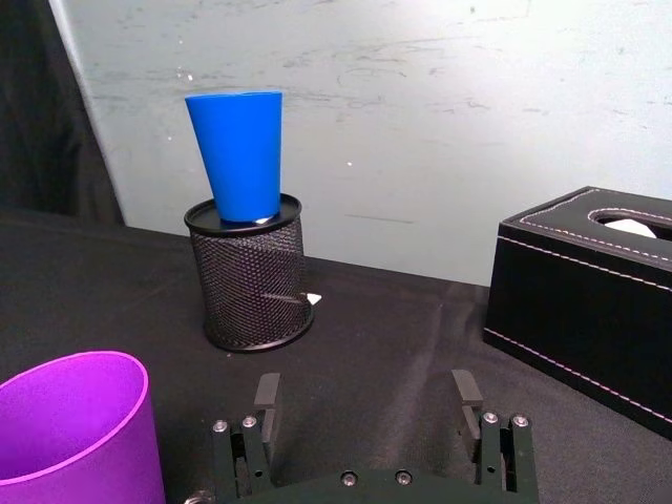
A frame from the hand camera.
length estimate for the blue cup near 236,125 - 3.2 inches.
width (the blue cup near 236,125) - 2.0 inches.
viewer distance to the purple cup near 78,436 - 7.0 inches.
